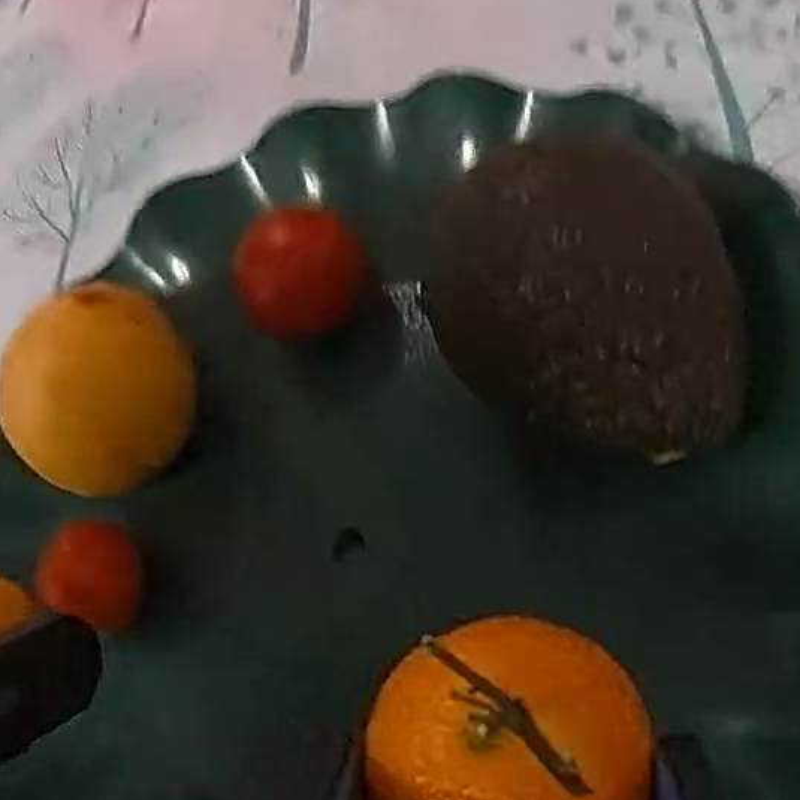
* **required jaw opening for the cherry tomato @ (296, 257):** 3.2cm
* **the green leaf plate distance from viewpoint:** 21.1cm
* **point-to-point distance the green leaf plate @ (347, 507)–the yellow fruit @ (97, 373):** 6.8cm
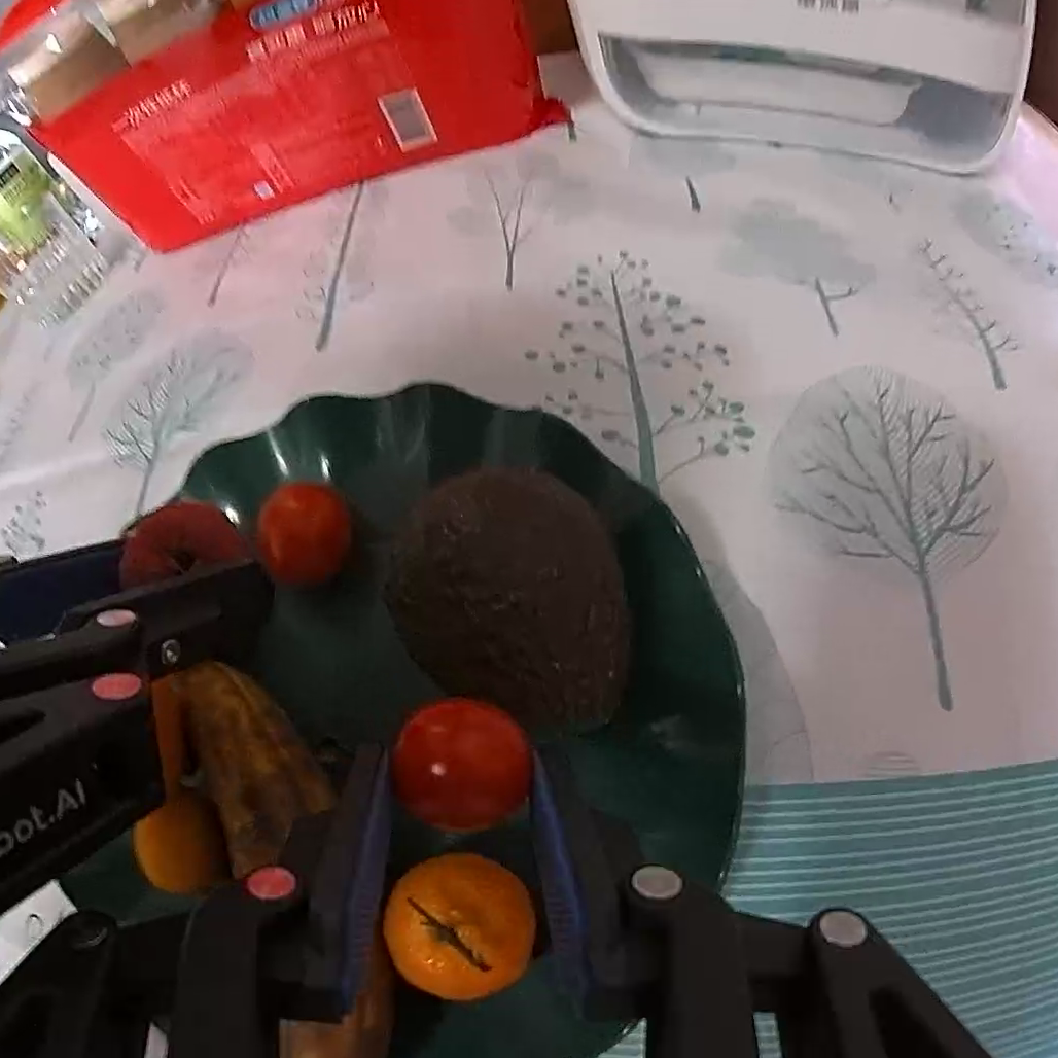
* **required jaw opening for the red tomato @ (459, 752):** 2.6cm
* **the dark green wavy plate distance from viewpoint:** 15.3cm
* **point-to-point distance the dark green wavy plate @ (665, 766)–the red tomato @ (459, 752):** 6.9cm
